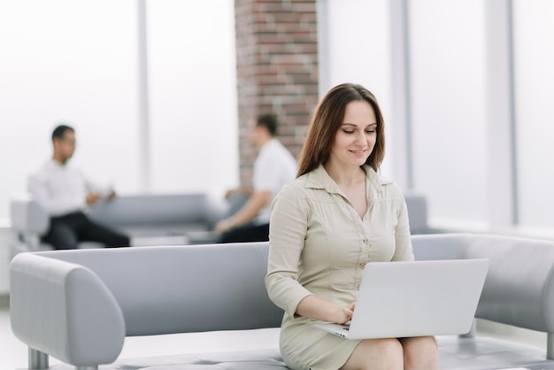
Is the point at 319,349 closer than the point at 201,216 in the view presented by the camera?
Yes

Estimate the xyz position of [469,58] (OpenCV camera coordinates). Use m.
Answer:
(1.49, -0.97, 10.36)

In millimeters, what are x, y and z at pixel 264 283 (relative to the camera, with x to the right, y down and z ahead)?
(-50, 384, 5209)

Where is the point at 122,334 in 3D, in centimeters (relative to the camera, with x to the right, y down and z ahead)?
(-50, 49, 438)

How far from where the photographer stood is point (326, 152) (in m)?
4.78

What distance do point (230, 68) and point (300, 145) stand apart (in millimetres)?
1179

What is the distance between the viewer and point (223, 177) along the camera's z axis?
44.4 feet

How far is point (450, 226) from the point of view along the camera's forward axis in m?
10.5

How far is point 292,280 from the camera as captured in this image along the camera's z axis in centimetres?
452

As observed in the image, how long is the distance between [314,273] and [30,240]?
264 inches

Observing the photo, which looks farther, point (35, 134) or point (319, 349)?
point (35, 134)

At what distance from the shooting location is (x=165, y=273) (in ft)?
16.5

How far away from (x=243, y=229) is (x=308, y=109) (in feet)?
10.9

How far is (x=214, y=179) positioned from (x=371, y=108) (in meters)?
8.83

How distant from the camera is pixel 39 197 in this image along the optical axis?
36.0 feet

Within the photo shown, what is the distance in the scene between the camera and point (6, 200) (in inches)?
486

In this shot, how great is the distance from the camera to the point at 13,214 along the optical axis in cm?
1113

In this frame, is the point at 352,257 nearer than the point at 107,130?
Yes

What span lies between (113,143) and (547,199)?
17.0 feet

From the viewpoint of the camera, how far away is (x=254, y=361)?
5.06 m

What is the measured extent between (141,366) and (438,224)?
604cm
